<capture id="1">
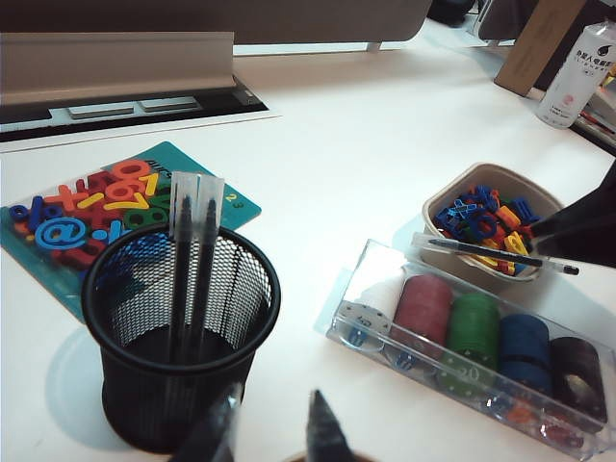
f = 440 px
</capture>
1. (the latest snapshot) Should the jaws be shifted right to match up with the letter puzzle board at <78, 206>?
no
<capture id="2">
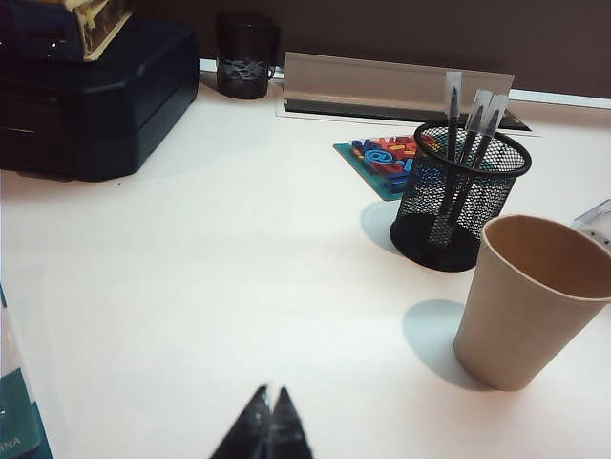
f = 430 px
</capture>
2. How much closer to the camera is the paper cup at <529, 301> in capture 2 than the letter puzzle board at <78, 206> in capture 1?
11.3 cm
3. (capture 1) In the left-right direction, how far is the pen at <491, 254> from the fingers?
15.0 cm to the right
